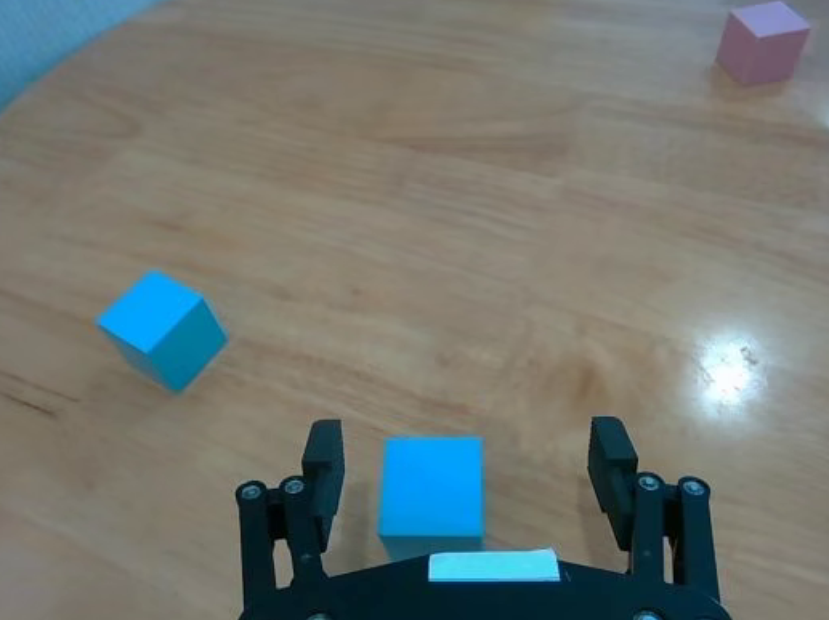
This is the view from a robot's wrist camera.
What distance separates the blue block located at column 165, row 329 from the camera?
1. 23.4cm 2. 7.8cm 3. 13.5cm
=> 1. 23.4cm
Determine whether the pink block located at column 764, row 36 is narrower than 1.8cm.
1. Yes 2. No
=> 2. No
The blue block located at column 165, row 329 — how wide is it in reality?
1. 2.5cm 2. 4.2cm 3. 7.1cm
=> 2. 4.2cm
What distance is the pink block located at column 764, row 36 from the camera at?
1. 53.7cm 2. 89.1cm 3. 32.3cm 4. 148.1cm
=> 3. 32.3cm
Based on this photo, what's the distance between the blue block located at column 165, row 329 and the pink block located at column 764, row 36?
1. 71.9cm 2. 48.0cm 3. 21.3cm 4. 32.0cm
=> 4. 32.0cm
